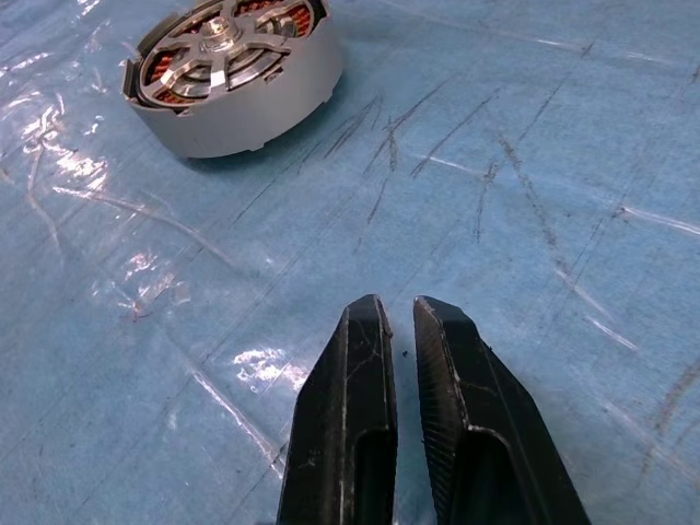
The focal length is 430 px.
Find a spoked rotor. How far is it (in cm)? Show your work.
Pixel: (224, 49)
Opposite edges: (124, 79), (339, 79)
Size in pixels = 339 - 124 = 215 px
Physical size: about 9.3 cm
Distance from the camera = focal length * physical size / size in pixels = 430 * 9.3 / 215 = 18.6 cm
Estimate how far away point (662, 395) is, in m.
0.093
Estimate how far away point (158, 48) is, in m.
0.189
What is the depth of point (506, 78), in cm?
16.3
